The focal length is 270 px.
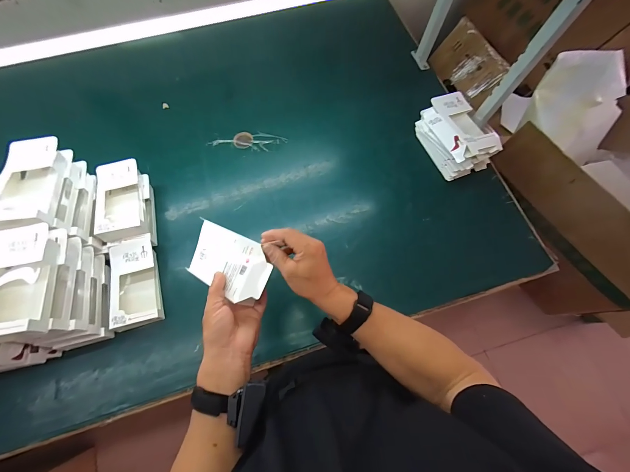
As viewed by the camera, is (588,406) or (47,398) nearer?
(47,398)

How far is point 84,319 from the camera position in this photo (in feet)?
1.733

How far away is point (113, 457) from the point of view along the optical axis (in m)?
1.172

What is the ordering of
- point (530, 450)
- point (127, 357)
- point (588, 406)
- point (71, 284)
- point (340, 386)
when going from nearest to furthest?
1. point (530, 450)
2. point (340, 386)
3. point (71, 284)
4. point (127, 357)
5. point (588, 406)

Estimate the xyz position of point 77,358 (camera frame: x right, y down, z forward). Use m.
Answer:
(-0.517, 0.267, 0.583)

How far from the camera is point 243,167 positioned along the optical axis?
30.37 inches

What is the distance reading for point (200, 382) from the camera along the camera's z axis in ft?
1.173

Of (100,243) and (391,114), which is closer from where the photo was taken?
(100,243)

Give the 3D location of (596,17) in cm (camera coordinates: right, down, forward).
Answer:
(87.3, -67.6, 83.1)

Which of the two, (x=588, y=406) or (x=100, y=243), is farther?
(x=588, y=406)

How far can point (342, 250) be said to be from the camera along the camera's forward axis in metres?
0.688

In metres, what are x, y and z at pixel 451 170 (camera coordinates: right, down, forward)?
(0.368, -0.178, 0.723)

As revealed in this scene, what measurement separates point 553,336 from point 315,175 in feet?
4.495

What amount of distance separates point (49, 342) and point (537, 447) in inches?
31.51

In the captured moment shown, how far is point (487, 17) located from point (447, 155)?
86.0cm

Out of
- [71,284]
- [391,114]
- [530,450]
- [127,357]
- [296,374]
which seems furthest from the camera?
[391,114]

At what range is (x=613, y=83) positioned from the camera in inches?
31.10

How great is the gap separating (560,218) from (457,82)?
1.951 feet

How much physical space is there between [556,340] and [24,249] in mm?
1844

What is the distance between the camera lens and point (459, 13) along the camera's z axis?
114.3 cm

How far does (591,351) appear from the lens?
1.242 m

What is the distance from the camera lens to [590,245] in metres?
0.769

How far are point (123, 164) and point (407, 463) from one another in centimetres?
80.4
